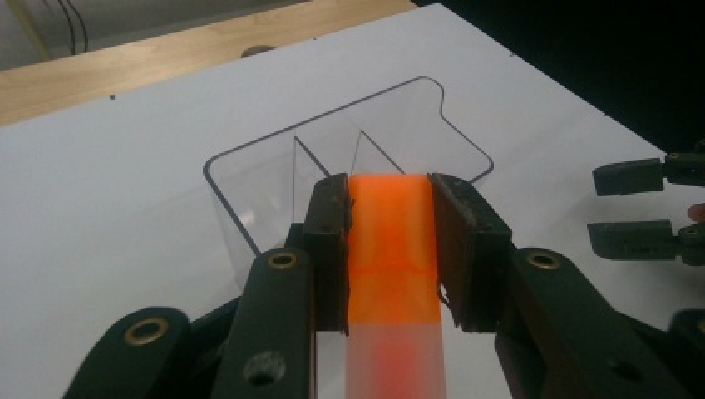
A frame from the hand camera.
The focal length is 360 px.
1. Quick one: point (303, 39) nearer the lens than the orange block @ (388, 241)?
nope
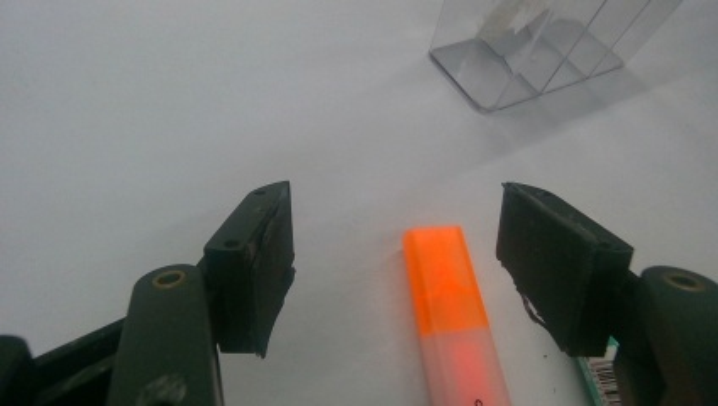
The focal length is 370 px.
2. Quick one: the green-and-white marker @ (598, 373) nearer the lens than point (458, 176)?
yep
